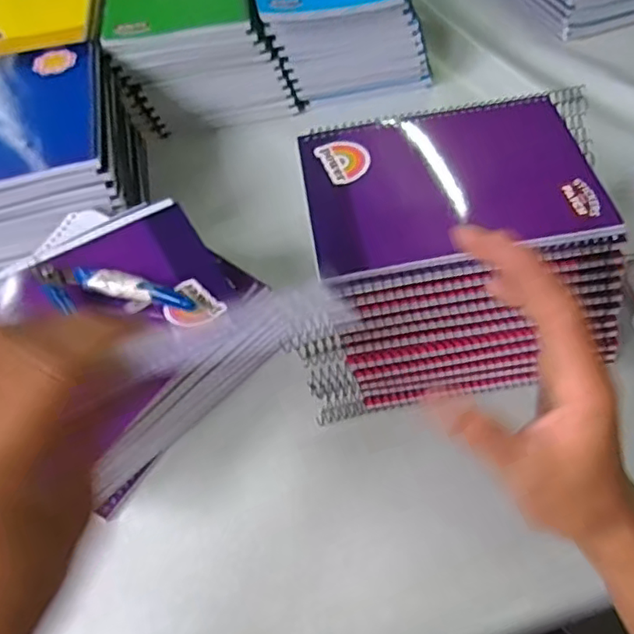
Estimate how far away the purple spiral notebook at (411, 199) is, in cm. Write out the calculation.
Opposite edges: (308, 209), (592, 167)
True span ≈ 19.8 cm
Span in pixels = √((592 - 308)² + (209 - 167)²) = 287 px
Focal length ≈ 600 px
Depth = focal length · true span / span in pixels = 600 · 19.8 / 287 = 41.4 cm
